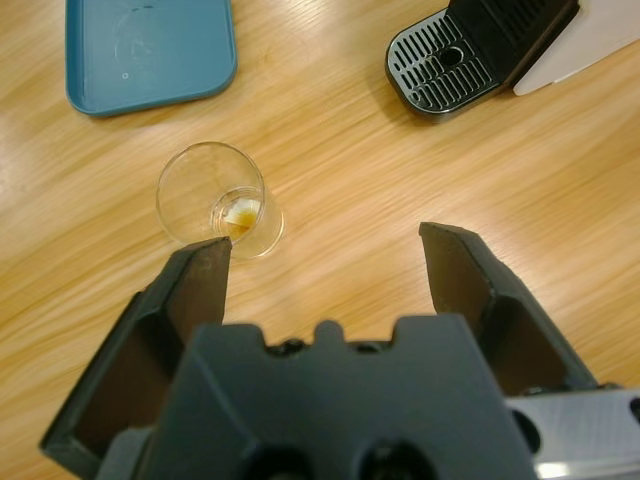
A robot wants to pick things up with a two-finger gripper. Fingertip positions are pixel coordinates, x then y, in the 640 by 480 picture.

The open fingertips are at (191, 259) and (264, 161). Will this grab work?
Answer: Yes

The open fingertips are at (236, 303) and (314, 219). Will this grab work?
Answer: No

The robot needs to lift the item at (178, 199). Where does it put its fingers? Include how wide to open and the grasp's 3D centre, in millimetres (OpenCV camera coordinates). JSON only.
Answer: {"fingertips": [[187, 257], [258, 156]], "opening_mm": 90, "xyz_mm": [-75, -39, 217]}

